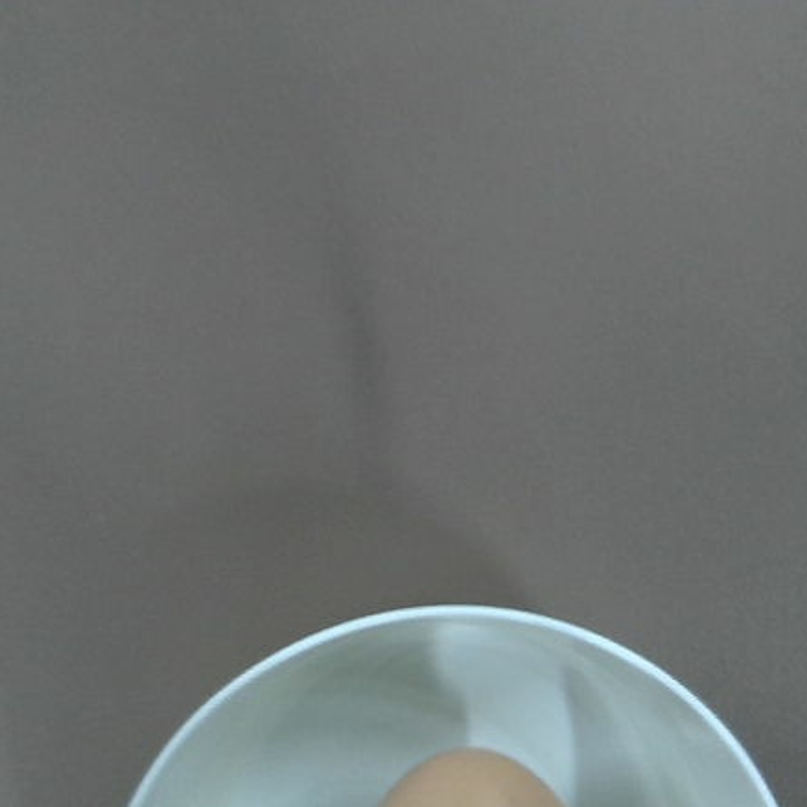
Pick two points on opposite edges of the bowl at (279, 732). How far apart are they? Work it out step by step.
Physical span ≈ 9.6 cm
Edge pixels: (168, 743), (737, 743)
Span in pixels = 737 - 168 = 569 px
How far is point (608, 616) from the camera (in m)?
0.191
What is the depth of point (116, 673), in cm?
18.9
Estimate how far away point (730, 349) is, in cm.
19.1
